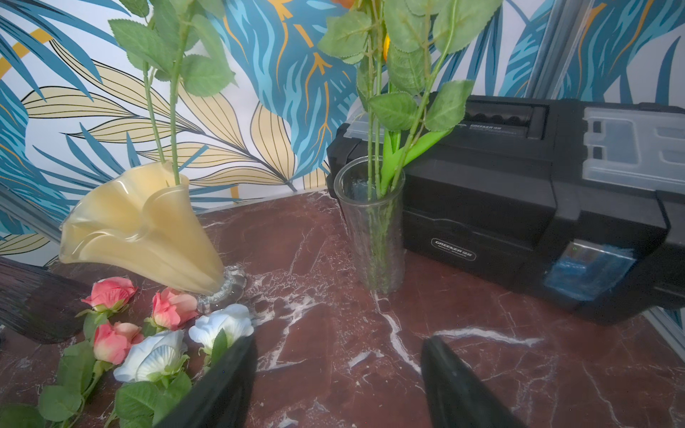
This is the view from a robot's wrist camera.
L/R offset from the gripper to the pink rose near (174, 306) (cm; use signs: + is left)	26.7
alignment offset from the gripper axis to the green stem near (184, 31) (cm; use signs: + is left and up)	12.9, 12.3
sideways alignment to the black toolbox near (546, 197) (cm; count left as positive)	-20.5
the pink rose near (174, 306) z-depth (cm)	39.3
